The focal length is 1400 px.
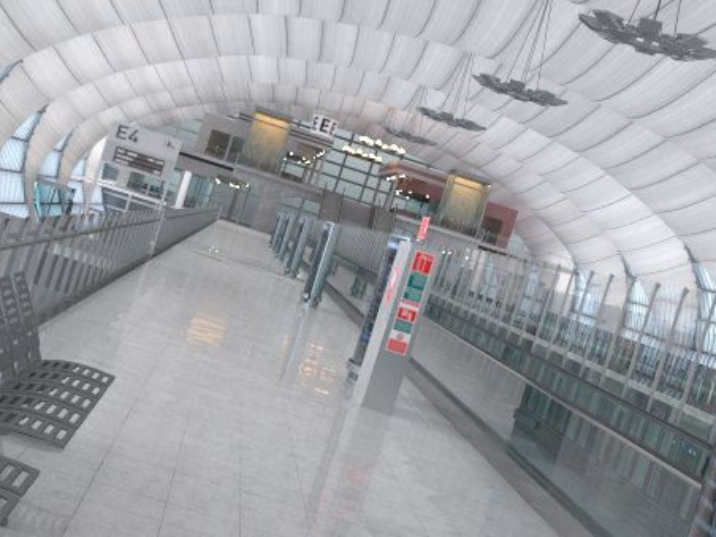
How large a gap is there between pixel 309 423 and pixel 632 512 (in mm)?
3708

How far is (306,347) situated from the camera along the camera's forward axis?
20.0 meters

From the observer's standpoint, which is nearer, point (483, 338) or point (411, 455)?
point (411, 455)

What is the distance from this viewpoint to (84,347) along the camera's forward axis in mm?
12750

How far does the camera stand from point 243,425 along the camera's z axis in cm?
1113

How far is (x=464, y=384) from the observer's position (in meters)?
16.5

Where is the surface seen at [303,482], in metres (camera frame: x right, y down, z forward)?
(-0.37, 1.44, 9.49)

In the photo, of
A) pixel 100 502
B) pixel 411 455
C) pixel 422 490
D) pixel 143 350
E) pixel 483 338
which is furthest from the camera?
pixel 483 338

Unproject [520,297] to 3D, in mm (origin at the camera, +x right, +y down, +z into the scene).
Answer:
(2569, 449, 22254)

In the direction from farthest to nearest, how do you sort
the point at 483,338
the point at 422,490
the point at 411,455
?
1. the point at 483,338
2. the point at 411,455
3. the point at 422,490

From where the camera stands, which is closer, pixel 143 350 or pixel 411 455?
pixel 411 455

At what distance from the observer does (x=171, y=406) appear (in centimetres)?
1096

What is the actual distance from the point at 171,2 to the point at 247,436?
53963 millimetres

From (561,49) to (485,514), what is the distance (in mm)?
53656

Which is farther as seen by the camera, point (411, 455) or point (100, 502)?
point (411, 455)

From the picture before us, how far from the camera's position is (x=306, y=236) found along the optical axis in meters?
42.7

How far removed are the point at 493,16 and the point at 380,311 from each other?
1856 inches

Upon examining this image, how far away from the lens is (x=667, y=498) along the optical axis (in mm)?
8916

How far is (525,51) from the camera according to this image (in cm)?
6367

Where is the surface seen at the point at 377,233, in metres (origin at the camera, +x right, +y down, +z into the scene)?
(0.67, -1.18, 47.29)

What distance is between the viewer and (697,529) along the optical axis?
4871 mm

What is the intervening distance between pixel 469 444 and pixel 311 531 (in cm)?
668

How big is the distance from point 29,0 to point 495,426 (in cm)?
5006
